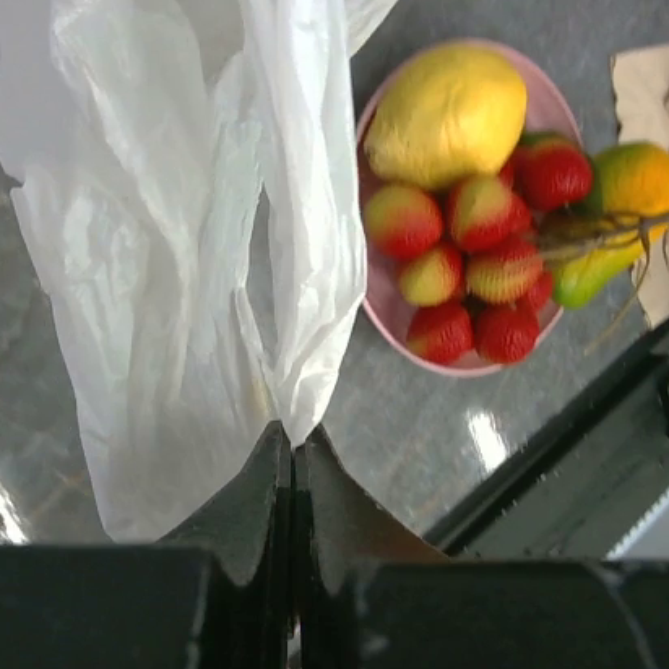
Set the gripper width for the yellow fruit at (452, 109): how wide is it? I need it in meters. 0.072 m.
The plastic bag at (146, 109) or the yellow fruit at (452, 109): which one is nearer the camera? The plastic bag.
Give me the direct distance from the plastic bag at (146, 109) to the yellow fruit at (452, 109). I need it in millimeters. 188 mm.
